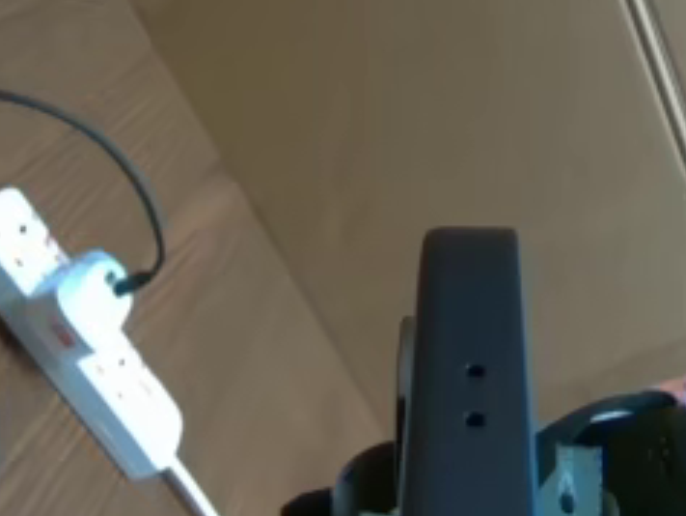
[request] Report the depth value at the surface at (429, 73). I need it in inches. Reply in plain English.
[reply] About 36 inches from the camera.
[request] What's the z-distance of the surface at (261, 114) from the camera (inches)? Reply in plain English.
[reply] Somewhere near 37 inches.
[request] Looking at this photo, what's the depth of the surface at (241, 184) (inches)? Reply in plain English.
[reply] That's 39 inches.
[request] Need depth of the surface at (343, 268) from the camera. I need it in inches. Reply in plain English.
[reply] It's 40 inches away.
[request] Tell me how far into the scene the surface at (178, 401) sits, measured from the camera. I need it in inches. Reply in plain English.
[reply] Somewhere near 29 inches.
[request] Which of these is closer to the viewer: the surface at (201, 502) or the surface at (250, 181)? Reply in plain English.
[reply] That's the surface at (201, 502).
